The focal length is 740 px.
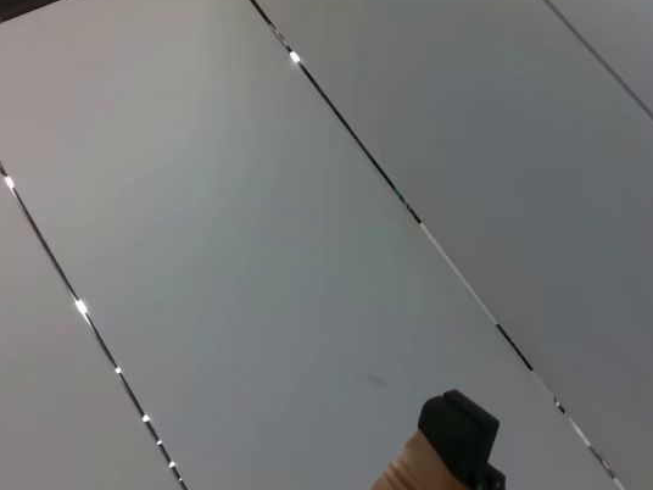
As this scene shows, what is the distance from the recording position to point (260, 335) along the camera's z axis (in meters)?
0.852

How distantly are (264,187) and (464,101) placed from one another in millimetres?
276

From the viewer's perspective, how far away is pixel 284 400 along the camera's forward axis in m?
0.825

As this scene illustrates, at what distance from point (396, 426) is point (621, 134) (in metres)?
0.468

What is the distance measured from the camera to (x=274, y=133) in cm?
95.5

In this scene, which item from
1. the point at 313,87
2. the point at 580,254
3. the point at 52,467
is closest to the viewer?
the point at 52,467

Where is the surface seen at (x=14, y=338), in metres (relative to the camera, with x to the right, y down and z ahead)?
(-0.340, 0.102, 0.824)

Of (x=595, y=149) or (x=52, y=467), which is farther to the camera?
(x=595, y=149)

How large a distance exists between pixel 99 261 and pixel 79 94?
0.748 ft

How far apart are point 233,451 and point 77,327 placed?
0.730ft

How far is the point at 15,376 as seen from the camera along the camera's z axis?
809 mm

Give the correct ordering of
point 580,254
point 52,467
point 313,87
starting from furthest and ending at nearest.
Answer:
1. point 313,87
2. point 580,254
3. point 52,467

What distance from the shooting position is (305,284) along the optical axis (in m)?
0.881

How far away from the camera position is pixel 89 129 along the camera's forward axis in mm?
933

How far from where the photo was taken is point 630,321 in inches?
33.34

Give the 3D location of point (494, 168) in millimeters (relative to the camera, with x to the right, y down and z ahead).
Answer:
(208, -95, 911)

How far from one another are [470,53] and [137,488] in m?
0.660

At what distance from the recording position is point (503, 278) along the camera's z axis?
0.878 m

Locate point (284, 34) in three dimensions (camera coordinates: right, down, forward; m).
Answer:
(-0.057, -0.287, 1.020)

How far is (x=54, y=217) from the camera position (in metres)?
0.884

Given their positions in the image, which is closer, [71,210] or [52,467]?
[52,467]

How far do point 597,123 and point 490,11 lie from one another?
0.207 meters

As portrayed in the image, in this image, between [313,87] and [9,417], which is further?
[313,87]
